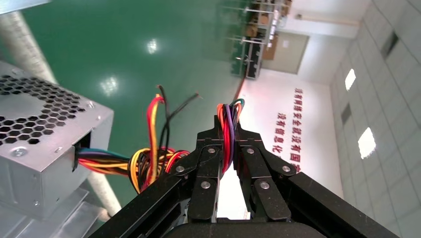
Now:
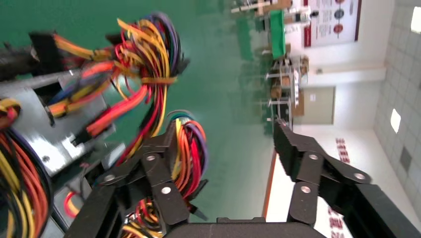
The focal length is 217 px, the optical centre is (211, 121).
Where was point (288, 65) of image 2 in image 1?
[270, 2]
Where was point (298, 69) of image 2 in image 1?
[279, 9]
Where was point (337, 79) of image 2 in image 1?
[313, 28]
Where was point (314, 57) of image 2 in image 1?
[298, 1]
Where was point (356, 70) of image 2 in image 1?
[333, 23]
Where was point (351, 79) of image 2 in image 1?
[326, 31]
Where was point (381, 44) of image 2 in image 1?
[364, 0]
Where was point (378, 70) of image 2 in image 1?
[352, 27]
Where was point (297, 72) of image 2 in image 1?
[277, 12]
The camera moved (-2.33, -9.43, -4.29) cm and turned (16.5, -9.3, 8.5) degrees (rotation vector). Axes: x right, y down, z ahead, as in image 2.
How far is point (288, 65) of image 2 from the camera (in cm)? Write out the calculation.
Match in image 1: (270, 2)
Lens distortion: small
Corrected for the turn = (270, 2) rotated by (-16.5, 9.3, -8.5) degrees = (288, 61)
Disparity in y = 61 - 65 = -4 px, too small to triangulate
Estimated depth: about 502.2 cm
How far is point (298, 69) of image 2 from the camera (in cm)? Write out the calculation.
Match in image 1: (279, 9)
Lens distortion: small
Corrected for the turn = (279, 9) rotated by (-16.5, 9.3, -8.5) degrees = (298, 65)
Disparity in y = 65 - 69 = -4 px, too small to triangulate
Estimated depth: about 499.8 cm
